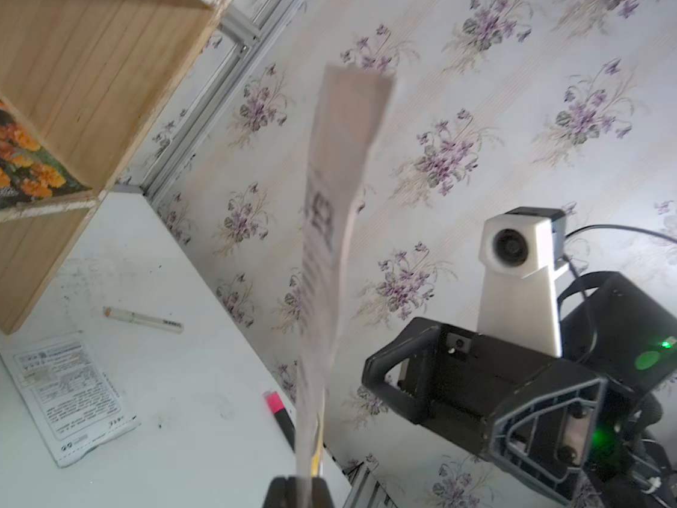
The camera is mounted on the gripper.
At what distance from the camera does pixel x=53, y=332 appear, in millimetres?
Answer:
486
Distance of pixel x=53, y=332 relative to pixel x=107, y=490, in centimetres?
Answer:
19.9
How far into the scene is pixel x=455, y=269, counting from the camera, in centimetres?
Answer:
77.8
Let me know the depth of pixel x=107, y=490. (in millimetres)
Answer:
416
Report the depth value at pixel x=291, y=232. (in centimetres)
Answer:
85.5
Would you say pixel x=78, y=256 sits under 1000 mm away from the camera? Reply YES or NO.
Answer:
YES.
